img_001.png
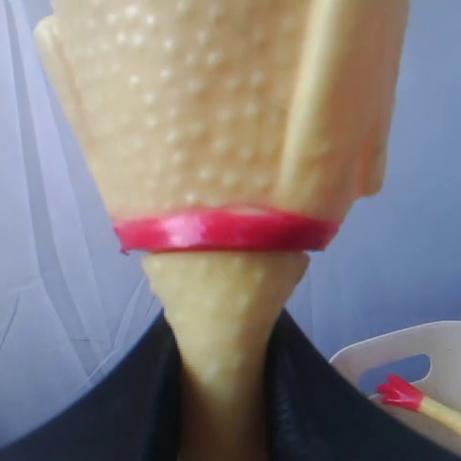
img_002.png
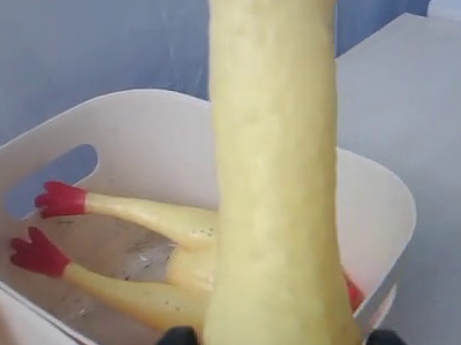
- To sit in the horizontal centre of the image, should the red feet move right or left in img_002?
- right
